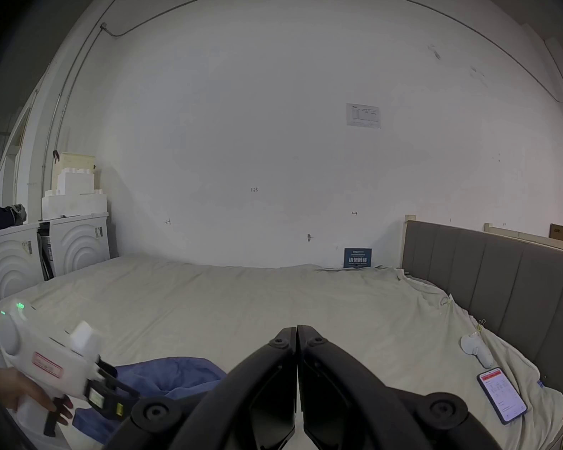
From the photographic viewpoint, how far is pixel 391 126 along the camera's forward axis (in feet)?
3.576

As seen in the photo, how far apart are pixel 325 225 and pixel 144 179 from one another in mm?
1367

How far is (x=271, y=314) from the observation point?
62.6 cm

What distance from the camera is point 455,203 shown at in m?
1.071

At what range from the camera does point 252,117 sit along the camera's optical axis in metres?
1.187

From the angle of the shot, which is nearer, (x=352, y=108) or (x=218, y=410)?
(x=218, y=410)

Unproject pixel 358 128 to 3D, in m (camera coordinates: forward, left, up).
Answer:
(1.120, -0.468, 0.612)

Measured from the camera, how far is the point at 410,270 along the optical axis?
3.015 ft

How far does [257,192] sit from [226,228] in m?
0.299

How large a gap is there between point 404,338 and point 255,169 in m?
1.137

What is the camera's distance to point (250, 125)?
3.917 feet

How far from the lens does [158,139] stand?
1271 millimetres

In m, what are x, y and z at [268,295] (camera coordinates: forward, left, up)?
(0.777, 0.056, -0.279)

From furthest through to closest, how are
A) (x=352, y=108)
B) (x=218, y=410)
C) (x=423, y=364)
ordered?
1. (x=352, y=108)
2. (x=423, y=364)
3. (x=218, y=410)

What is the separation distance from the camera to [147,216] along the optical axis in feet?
4.364

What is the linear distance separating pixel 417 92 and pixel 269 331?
66.54 inches

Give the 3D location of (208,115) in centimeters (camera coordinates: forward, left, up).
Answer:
(121.7, 50.9, 74.7)

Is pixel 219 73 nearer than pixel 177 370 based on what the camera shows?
No

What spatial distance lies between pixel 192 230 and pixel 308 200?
2.582 ft

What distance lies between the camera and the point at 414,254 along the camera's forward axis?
901mm

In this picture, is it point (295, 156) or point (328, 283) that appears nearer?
point (328, 283)

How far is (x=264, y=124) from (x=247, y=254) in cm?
82.9

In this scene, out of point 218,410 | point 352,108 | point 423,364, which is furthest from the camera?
point 352,108
